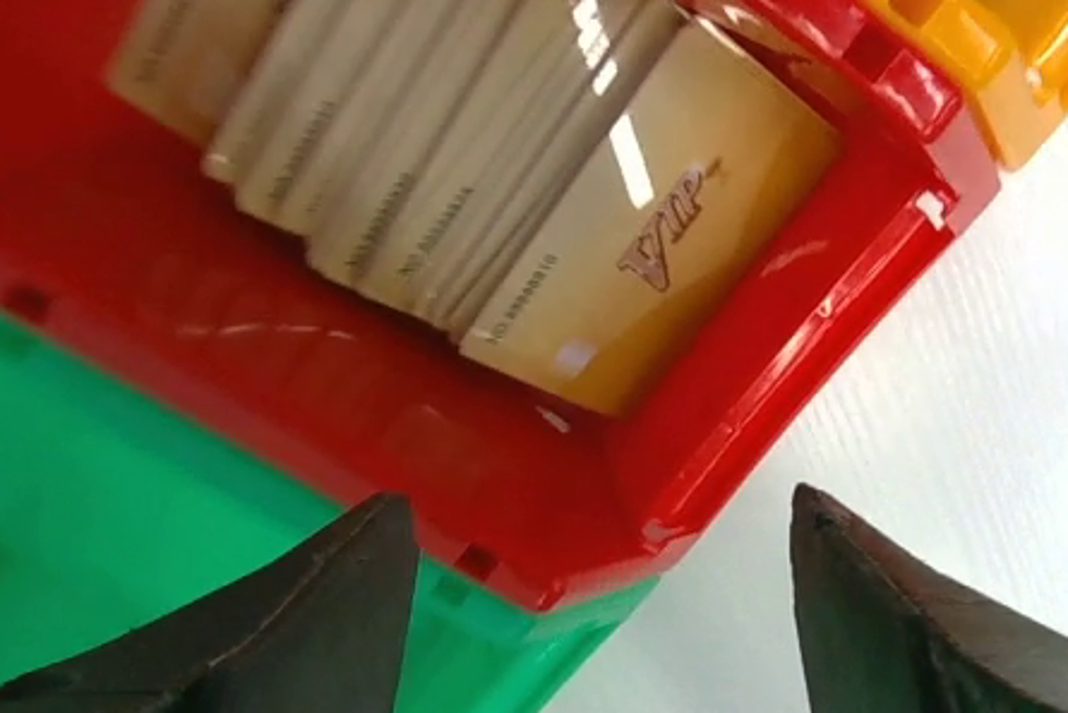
<question>Does the card at (x=711, y=154) have a width larger than 30 mm? Yes or no?</question>
<answer>yes</answer>
<question>How much length does the card at (x=711, y=154) have? No need to be exact. Tell me briefly.</question>
<answer>Somewhere around 87 mm.</answer>
